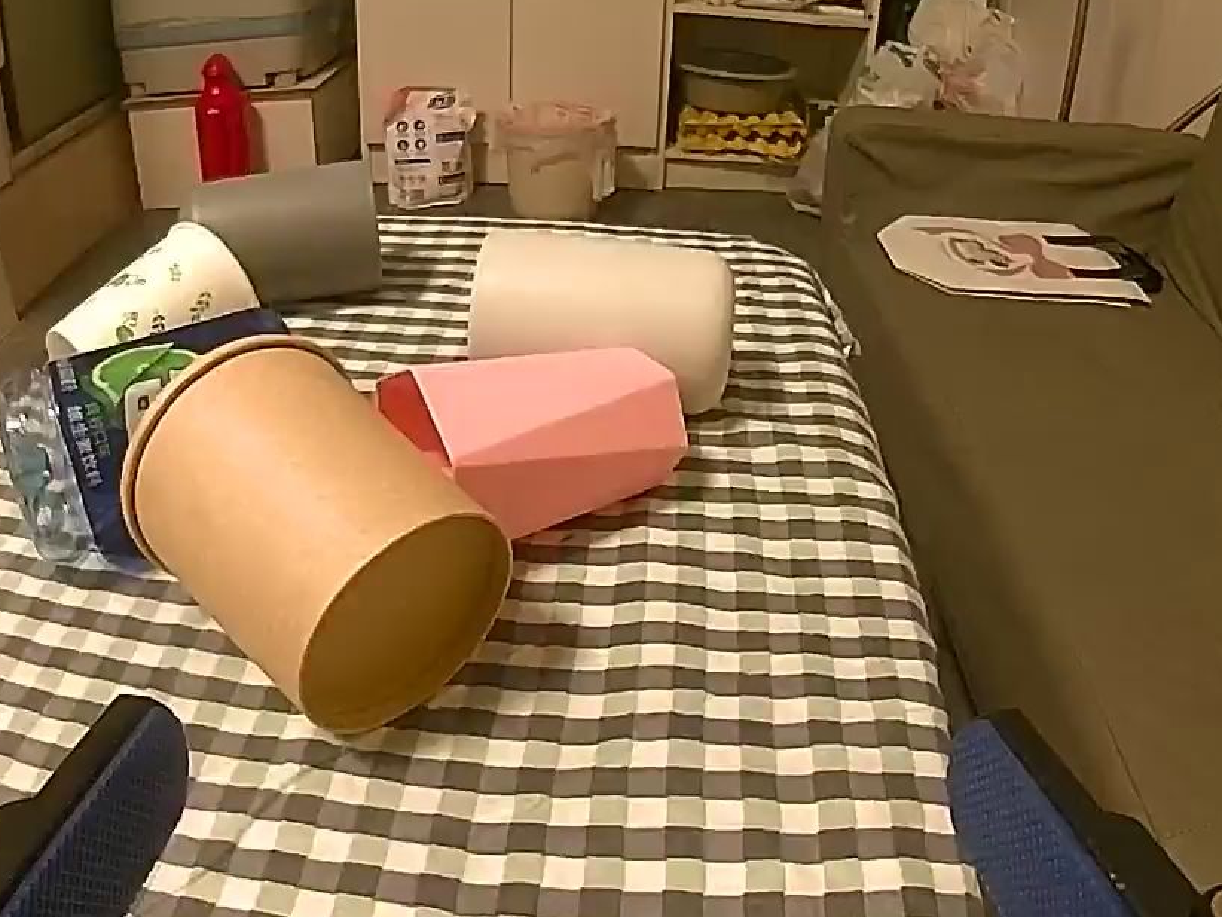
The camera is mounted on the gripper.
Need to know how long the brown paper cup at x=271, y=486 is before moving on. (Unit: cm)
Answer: approximately 11.6 cm
